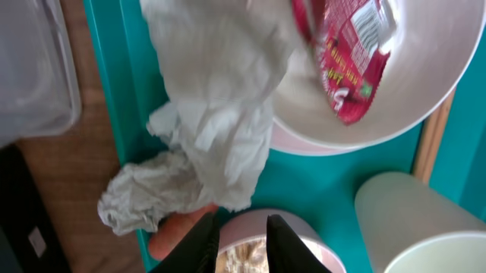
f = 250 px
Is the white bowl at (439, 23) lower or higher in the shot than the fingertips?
In the shot, the white bowl at (439, 23) appears higher than the fingertips.
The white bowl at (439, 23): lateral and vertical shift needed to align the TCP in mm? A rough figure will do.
111 mm right and 69 mm up should do it.
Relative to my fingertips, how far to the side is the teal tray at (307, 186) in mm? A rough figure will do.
From here, 55 mm right.
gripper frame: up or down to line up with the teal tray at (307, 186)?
To aim directly at the teal tray at (307, 186), the end effector must shift, in its own frame, down.
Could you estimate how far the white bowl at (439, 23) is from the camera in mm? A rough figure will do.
Roughly 138 mm.
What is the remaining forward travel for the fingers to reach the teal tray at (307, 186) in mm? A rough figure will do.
99 mm forward.
